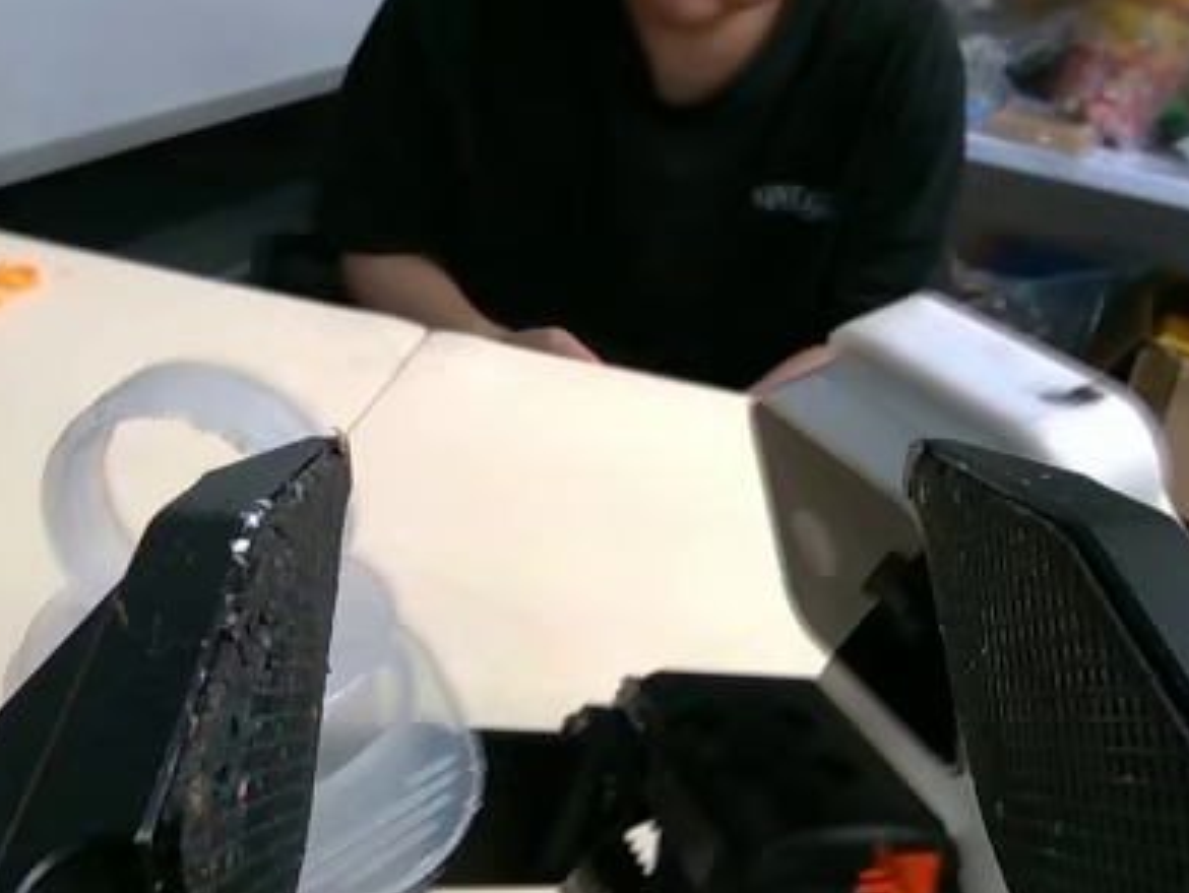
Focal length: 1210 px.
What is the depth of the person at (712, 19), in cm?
90.8
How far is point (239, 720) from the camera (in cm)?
7.2
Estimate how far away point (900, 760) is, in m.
0.158
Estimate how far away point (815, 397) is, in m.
0.155
